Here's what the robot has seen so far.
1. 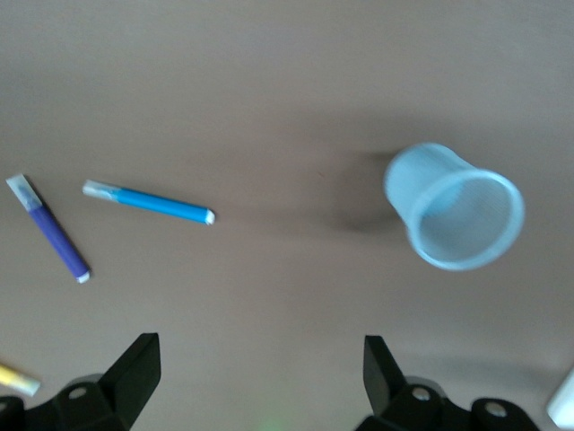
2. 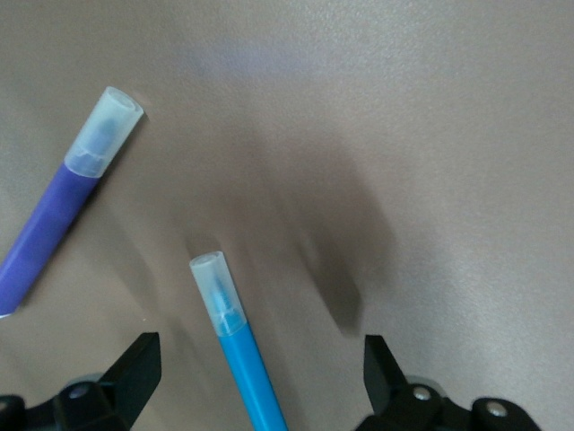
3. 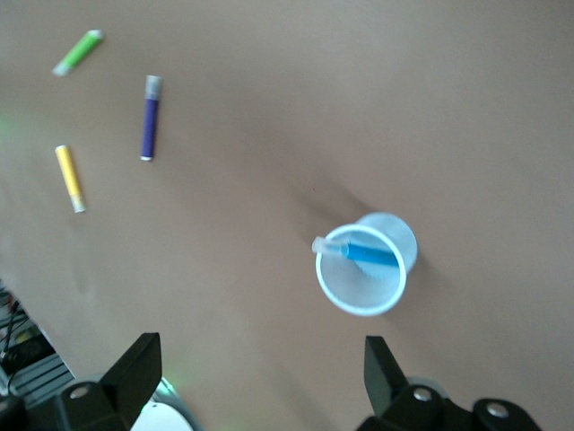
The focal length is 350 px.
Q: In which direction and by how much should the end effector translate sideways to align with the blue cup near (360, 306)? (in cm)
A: right 8 cm
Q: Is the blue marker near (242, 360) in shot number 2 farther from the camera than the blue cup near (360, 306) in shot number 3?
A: no
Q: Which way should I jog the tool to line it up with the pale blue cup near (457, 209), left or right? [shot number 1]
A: right
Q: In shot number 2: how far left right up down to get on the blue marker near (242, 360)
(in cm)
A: left 1 cm, then down 1 cm
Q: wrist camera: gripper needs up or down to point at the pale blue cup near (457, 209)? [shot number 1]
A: up
